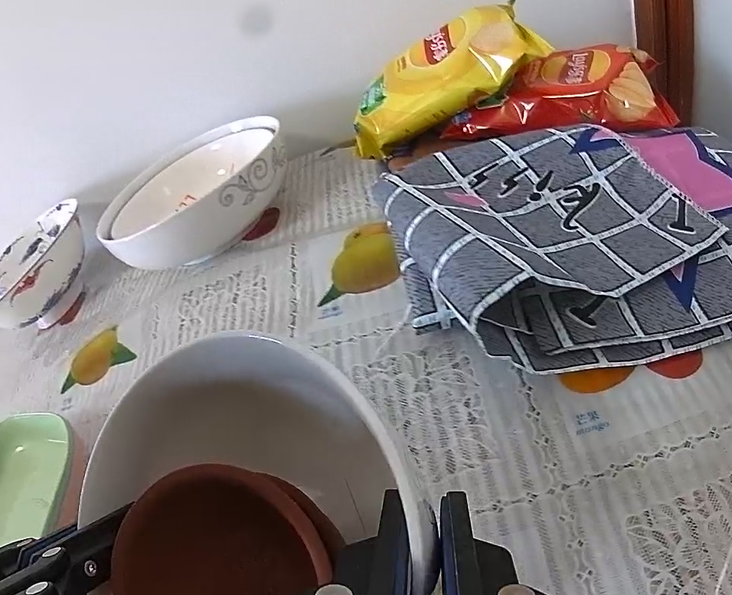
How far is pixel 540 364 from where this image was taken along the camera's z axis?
0.21 meters

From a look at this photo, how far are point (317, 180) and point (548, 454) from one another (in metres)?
0.34

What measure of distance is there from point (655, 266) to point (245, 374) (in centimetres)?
20.3

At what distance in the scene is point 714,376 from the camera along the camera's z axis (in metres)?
0.19

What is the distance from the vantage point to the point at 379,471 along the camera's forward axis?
0.12 m

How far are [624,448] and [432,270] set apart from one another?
0.12 meters

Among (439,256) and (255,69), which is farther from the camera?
(255,69)

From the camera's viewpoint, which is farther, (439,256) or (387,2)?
(387,2)

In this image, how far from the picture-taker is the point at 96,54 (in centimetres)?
42.3

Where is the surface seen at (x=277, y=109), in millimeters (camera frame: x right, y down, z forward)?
(-102, -214, 499)

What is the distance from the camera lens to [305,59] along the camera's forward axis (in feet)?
1.54

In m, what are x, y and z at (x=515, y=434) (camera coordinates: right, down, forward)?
(0.070, 0.063, 0.206)

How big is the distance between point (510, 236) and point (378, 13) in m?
0.35

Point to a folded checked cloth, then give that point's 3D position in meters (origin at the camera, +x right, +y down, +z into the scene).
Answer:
(614, 245), at (0.135, -0.033, 0.236)

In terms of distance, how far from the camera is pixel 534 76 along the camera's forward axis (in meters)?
0.37

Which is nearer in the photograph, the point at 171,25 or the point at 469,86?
the point at 469,86

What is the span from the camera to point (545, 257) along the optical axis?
22.8 cm

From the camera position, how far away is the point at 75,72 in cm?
42.8
